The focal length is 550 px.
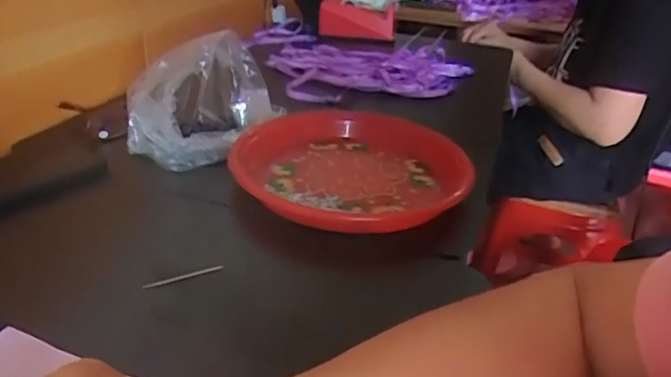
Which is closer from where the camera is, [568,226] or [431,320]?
[431,320]

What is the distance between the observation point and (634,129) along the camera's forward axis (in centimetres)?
102.3

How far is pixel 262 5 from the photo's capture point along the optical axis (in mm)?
1092

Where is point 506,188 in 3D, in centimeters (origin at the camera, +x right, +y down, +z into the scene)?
(35.2, -0.1, 114.1)

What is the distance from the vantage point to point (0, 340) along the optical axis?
326mm

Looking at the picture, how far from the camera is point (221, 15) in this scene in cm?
117.6

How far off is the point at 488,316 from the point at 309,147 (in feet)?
1.165

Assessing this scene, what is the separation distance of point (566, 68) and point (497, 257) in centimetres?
46.3

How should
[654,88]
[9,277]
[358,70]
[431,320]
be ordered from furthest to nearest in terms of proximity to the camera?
[654,88]
[358,70]
[9,277]
[431,320]

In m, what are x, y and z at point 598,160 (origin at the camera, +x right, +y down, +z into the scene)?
(0.509, -0.054, 1.070)

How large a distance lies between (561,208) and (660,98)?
29.1 centimetres

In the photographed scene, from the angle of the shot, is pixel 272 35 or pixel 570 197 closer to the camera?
pixel 272 35

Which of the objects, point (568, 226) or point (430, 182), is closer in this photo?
point (430, 182)

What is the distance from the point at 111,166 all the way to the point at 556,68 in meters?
0.928

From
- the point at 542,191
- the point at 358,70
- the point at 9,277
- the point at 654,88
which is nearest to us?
the point at 9,277

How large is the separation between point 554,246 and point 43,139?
1400mm

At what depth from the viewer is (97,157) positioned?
576mm

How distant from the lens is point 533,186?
1.138 m

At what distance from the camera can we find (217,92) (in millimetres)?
618

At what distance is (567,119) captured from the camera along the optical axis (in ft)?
3.837

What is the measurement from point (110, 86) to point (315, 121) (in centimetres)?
27.5

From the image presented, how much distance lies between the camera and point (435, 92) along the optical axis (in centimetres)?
82.4
